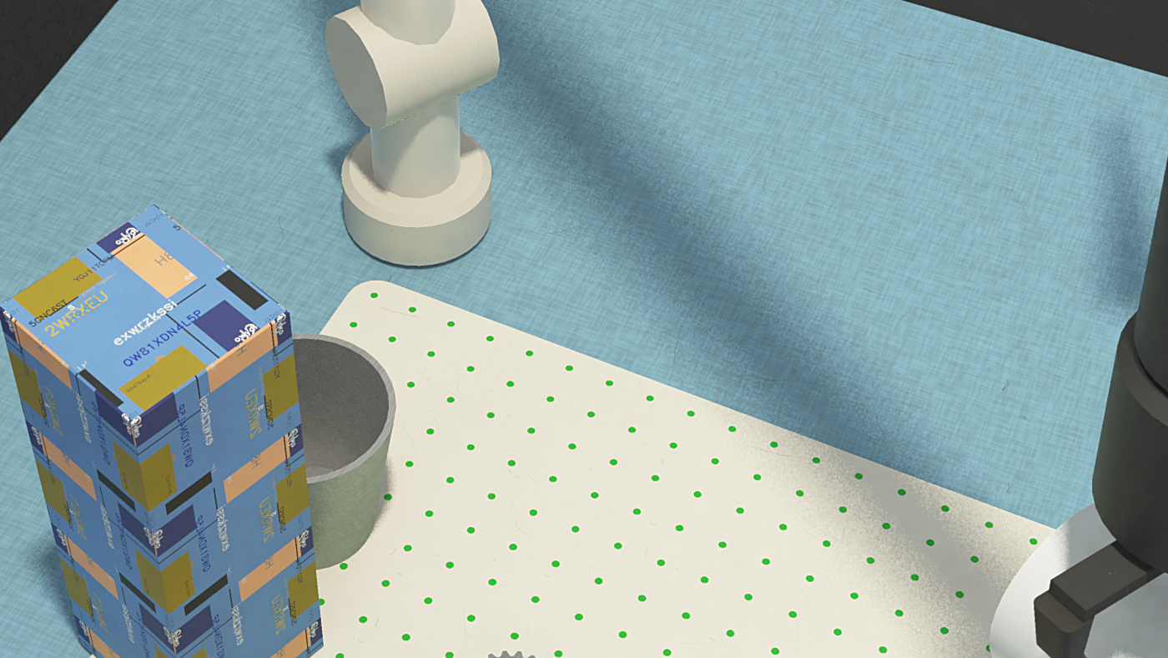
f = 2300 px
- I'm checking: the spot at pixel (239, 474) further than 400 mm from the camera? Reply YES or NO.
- YES
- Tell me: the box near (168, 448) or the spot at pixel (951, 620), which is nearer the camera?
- The box near (168, 448) is in front.
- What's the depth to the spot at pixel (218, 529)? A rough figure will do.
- It's roughly 849 mm from the lens.
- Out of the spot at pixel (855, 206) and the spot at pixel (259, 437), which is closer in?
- The spot at pixel (259, 437).
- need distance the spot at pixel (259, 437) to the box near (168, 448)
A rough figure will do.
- Around 48 mm, point to point.
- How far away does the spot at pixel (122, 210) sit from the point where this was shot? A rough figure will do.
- About 1130 mm from the camera.
